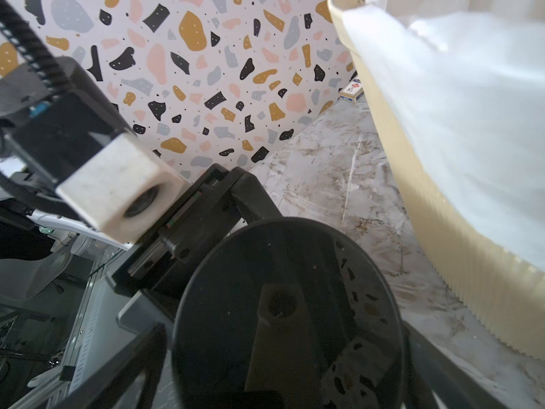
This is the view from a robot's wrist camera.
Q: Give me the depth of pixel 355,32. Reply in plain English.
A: I'd say 4.0 inches.
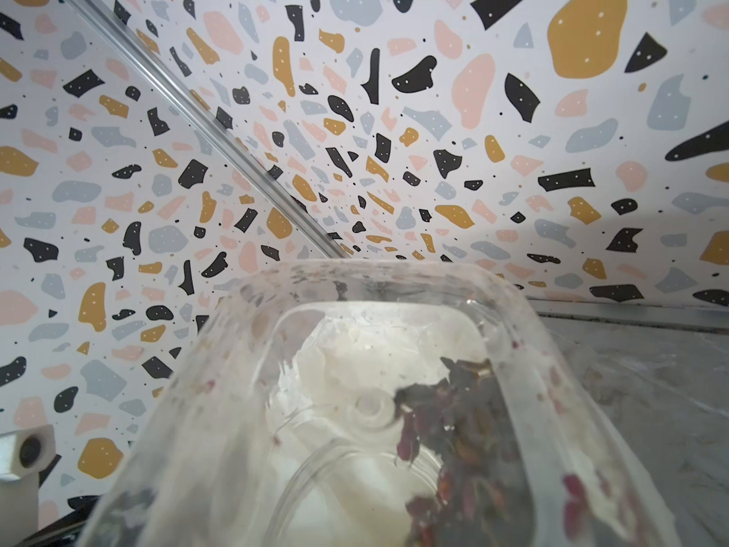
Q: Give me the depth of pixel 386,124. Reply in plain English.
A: I'd say 16.0 inches.
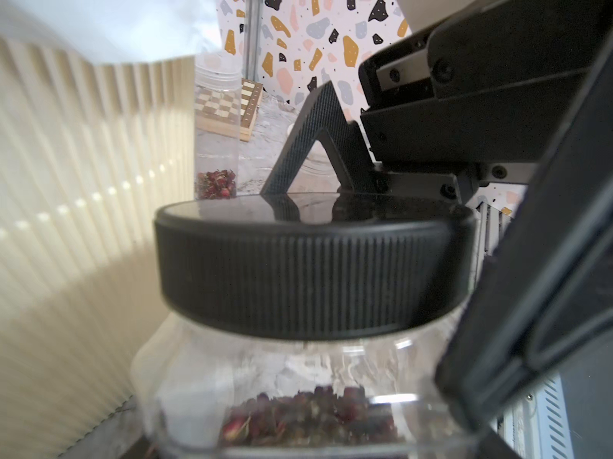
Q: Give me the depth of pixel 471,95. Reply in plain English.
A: I'd say 3.5 inches.
